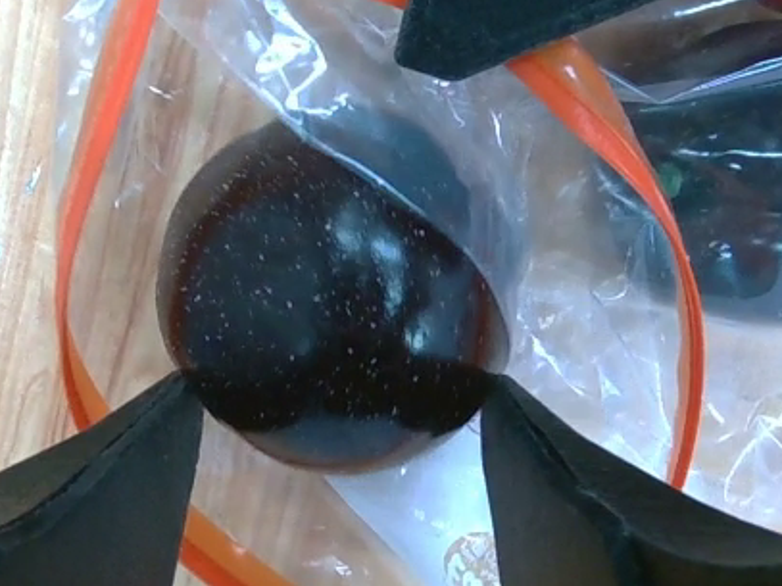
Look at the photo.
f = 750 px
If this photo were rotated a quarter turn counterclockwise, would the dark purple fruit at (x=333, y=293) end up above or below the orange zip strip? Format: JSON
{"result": "above"}
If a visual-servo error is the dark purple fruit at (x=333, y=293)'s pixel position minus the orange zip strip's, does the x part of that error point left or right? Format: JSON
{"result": "right"}
